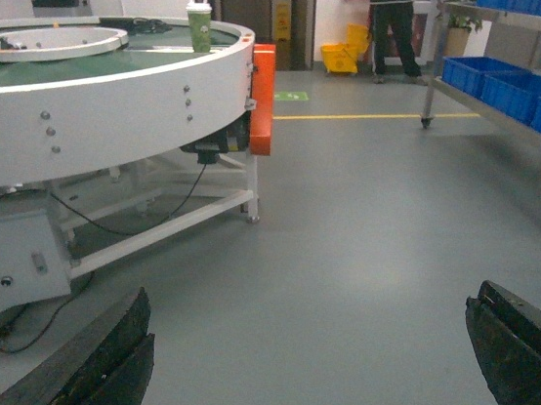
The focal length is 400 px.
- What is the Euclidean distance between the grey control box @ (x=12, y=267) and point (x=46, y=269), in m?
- roughly 0.089 meters
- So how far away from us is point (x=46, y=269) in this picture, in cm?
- roughly 123.4 centimeters
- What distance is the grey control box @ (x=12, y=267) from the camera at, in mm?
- roughly 1184 millimeters
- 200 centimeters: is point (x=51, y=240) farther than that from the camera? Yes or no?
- no
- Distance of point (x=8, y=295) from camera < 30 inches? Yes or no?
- no
